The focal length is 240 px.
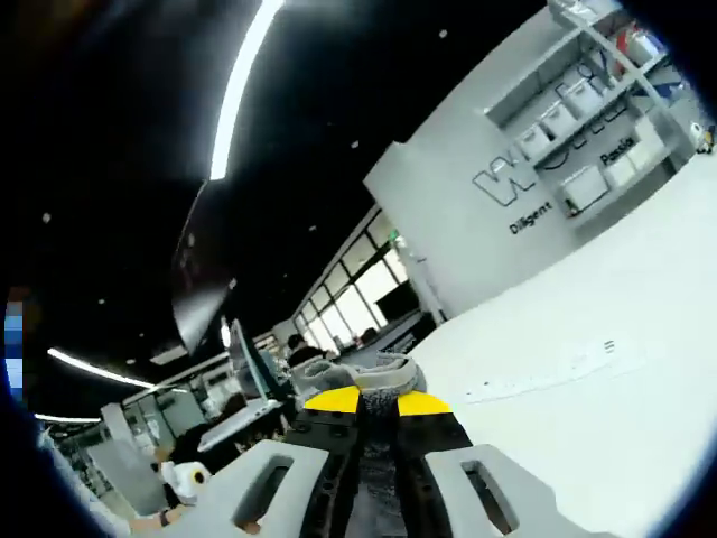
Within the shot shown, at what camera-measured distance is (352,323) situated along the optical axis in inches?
204.12

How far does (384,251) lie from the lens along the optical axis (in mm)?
3939

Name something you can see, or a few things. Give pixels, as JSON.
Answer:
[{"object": "shelves", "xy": [605, 135]}, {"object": "bunched grey towel", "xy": [359, 371]}]

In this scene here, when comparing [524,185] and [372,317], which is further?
[372,317]

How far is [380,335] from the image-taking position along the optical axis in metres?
2.474

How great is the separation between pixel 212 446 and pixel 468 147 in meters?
2.892

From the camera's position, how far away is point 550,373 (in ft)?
0.737

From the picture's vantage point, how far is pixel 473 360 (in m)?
0.461

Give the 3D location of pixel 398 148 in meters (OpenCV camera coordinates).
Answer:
(0.345, -1.615, 2.607)

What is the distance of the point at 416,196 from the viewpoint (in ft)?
8.740

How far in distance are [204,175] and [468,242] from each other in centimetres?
283.2

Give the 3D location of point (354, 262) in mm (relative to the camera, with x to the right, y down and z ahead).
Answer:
(-299, -312, 4529)

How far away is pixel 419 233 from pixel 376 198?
0.767 metres

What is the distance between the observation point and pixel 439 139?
2277mm

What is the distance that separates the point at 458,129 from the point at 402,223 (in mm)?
1350

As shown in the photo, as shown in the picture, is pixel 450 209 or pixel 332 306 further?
pixel 332 306

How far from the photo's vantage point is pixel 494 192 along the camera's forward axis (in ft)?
6.859

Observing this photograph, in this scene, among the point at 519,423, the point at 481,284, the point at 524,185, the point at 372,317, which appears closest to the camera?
the point at 519,423
